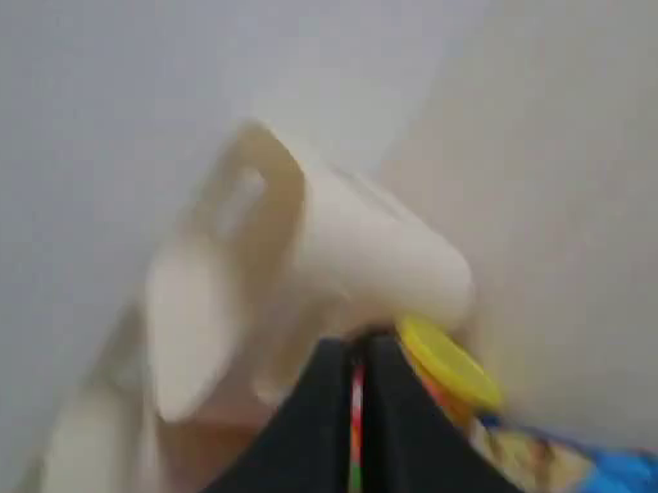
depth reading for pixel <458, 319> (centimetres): 41
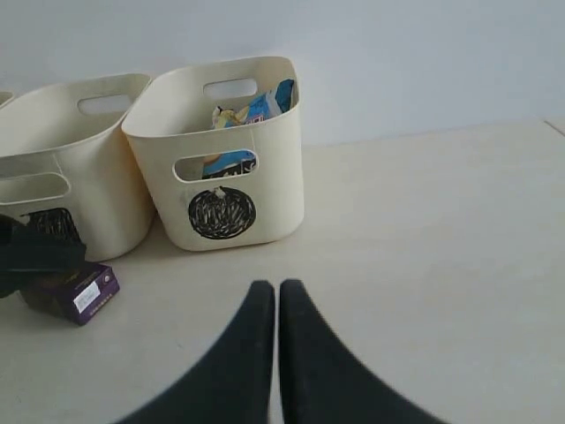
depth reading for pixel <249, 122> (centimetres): 54
